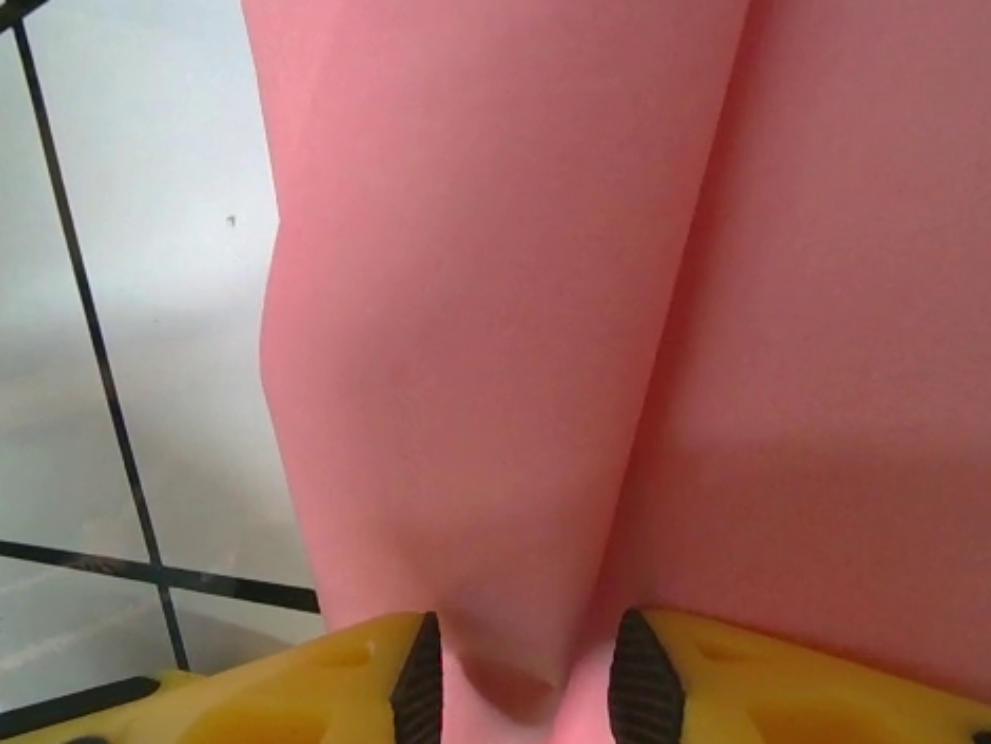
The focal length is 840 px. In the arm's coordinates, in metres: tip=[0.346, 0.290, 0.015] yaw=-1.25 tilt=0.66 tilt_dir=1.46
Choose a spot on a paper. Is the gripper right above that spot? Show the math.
Paper: pixel (916, 431)
Going straight down, the gripper lands at: (562, 631)
Gap right in the image ~ 0.035 m
Gap up in the image ~ 0.030 m
Image right, in the arm's axes = (cos(yaw), sin(yaw)) = (cos(-1.25), sin(-1.25)) = (0.315, -0.949)
Image up, in the arm's axes = (-sin(yaw), cos(yaw)) = (0.949, 0.315)
Move = gap right * image right + gap up * image up = 0.035 * (0.315, -0.949) + 0.030 * (0.949, 0.315) = (0.039, -0.024) m
Goal = tip + move = (0.346, 0.290) + (0.039, -0.024) = (0.385, 0.266) m
Length of the move = sqrt(0.039**2 + (-0.024)**2) = 0.046 m
Lined up (within 0.02 m)? 0.046 >= 0.02, so no
